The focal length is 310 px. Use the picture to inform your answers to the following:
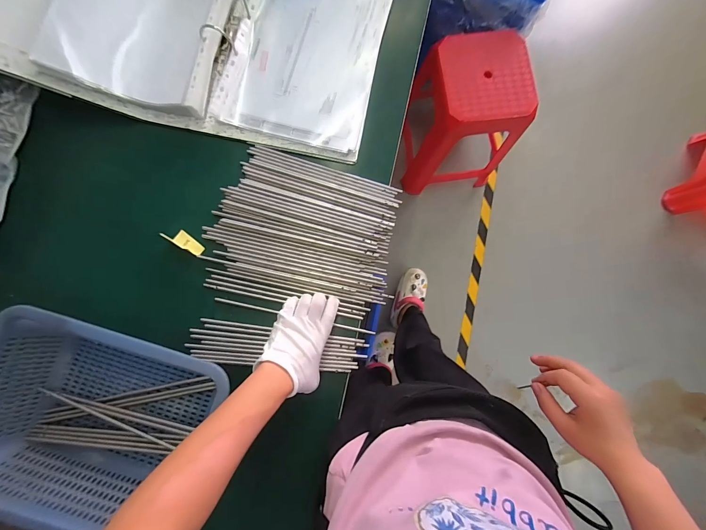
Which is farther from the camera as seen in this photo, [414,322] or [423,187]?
[423,187]

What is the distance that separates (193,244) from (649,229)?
162.0 cm

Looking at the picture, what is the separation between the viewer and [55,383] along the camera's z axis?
446 mm

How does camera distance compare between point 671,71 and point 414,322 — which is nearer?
point 414,322

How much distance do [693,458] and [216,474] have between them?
5.381 ft

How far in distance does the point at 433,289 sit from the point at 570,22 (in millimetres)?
1415

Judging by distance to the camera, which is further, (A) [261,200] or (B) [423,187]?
(B) [423,187]

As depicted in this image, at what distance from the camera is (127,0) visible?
18.70 inches

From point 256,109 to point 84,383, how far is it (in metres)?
0.492

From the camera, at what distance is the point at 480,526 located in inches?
8.37

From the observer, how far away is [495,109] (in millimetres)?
815

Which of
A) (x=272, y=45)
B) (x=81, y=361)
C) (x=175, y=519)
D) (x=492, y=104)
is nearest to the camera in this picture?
(x=175, y=519)

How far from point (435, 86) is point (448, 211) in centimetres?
48.0

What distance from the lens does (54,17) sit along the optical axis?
0.441 metres

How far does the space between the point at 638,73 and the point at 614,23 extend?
26.5 centimetres

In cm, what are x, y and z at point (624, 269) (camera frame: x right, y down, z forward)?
(120.3, 2.0, 137.1)

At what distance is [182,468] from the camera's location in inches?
10.43

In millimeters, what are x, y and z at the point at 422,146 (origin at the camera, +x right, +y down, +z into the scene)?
(234, -397, 1034)

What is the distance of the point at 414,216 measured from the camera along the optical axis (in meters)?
1.219

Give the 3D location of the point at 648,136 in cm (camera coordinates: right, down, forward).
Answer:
(116.1, -50.6, 121.3)

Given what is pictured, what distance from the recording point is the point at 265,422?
1.103ft

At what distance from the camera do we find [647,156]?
3.955 feet

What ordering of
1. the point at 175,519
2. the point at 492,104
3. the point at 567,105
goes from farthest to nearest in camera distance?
the point at 567,105 > the point at 492,104 > the point at 175,519
